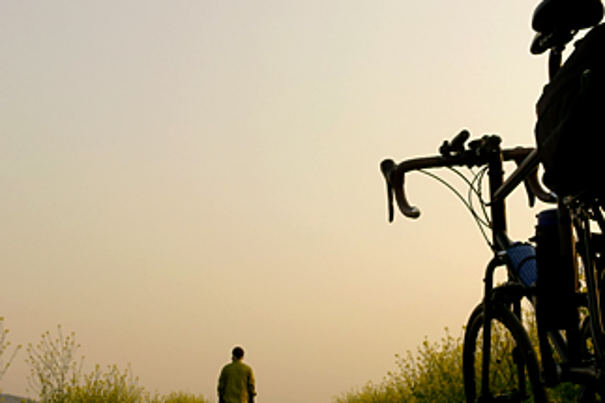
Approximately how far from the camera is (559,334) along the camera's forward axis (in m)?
3.86

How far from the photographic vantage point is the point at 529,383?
15.7 ft

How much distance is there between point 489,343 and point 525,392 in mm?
449

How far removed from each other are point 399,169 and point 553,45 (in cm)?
163

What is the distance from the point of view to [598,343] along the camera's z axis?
3.43 meters

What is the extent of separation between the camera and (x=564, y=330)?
3800 millimetres

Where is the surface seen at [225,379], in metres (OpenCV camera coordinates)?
(-1.52, 3.56, 17.37)

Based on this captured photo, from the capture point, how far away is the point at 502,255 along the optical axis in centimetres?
468

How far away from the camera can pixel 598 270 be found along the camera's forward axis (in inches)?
141

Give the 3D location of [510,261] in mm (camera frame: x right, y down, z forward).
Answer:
(1079, 313, 4509)

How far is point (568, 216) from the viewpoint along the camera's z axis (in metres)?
3.73

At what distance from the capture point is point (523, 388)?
4.62m

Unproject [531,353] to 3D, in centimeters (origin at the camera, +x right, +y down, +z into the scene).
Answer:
(114, 75, 431)

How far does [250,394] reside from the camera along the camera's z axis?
17549mm

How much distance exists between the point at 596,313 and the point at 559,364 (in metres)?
0.44
